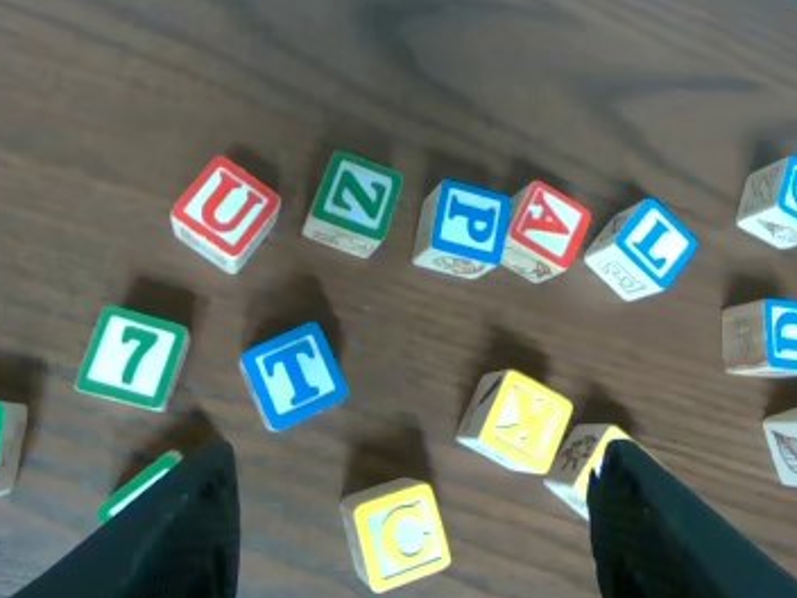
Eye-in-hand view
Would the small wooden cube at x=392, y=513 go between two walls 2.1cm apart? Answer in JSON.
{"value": false}
